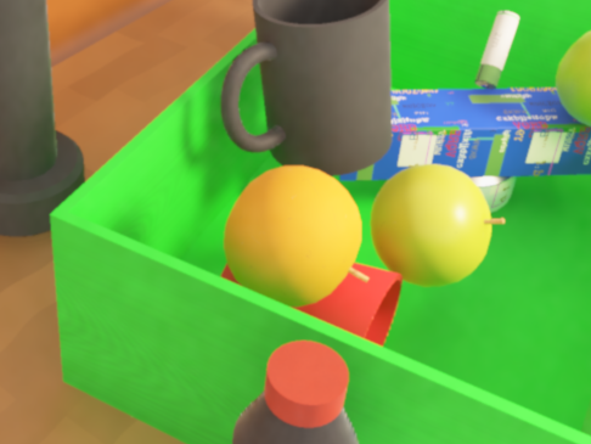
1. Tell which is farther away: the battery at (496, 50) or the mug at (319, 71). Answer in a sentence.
I'd go with the battery.
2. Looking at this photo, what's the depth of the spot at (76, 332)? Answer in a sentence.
The camera is 0.476 m from the spot at (76, 332).
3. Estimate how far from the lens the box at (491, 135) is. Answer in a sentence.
The box at (491, 135) sits about 0.598 m away.
